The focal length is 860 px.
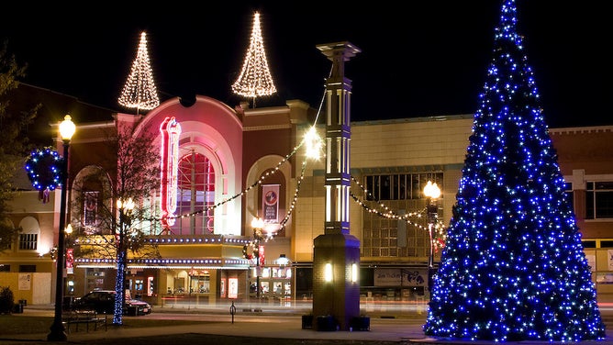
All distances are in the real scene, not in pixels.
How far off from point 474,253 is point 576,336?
12.2ft

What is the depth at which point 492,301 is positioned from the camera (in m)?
24.6

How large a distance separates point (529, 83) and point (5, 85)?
19618 millimetres

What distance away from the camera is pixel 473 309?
24.8 metres

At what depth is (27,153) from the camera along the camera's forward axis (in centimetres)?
6294

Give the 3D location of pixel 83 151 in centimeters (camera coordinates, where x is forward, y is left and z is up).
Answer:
(6550, 1710, 158)

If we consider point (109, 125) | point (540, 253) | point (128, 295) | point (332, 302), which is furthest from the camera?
point (109, 125)

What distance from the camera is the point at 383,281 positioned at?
5669 cm

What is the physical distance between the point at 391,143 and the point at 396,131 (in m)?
0.86

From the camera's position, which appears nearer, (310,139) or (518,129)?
(518,129)

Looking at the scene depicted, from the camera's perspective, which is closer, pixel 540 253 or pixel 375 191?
pixel 540 253

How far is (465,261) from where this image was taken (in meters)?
25.1

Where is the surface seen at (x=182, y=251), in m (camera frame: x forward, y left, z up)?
(58.53, 8.50, -5.43)

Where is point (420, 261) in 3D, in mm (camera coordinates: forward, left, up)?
(54906, -7327, -5738)

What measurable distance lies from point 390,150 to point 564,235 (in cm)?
3141

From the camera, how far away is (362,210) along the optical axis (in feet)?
187

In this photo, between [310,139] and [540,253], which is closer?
[540,253]

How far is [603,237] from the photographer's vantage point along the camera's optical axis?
51375mm

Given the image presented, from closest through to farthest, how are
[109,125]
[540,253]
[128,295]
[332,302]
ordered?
[540,253] < [332,302] < [128,295] < [109,125]

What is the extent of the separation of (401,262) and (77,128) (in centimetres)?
2750

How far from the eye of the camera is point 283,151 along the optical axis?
58.9 m

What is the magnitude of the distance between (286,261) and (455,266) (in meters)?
32.7

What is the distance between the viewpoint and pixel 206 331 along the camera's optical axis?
2984 cm
